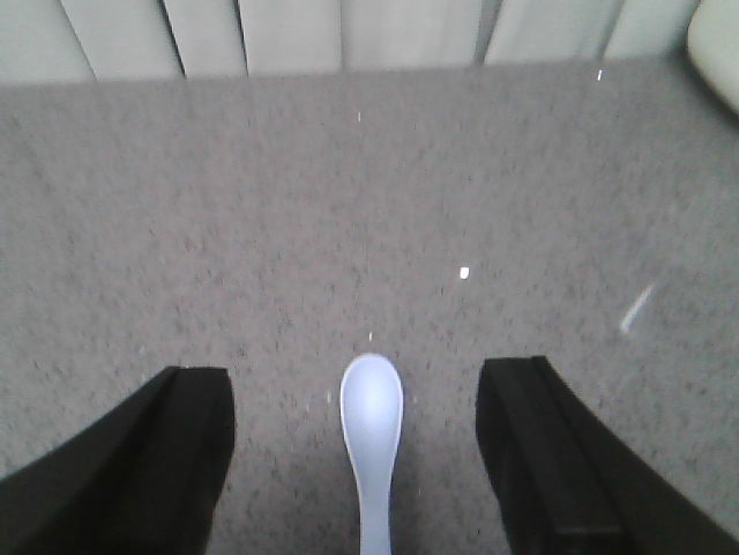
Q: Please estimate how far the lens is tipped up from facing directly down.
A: 35°
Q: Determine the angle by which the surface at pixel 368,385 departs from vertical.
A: 76°
